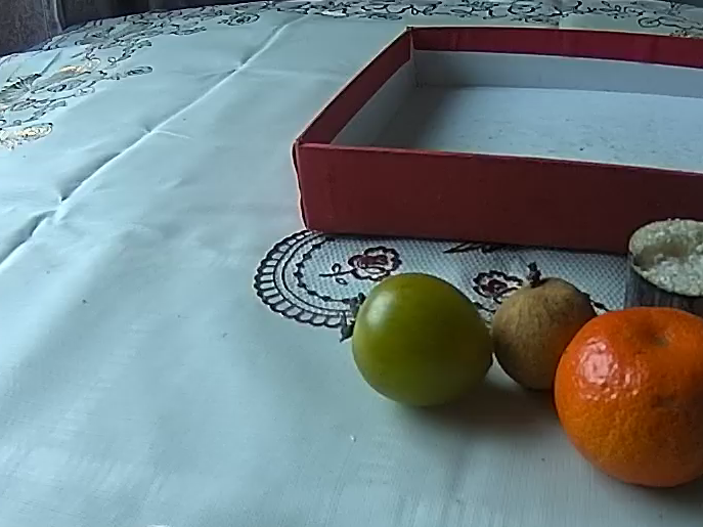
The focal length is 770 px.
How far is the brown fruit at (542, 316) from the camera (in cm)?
20.5
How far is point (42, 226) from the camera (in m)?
0.294
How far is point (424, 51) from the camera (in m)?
0.400
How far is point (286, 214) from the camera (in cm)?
29.0
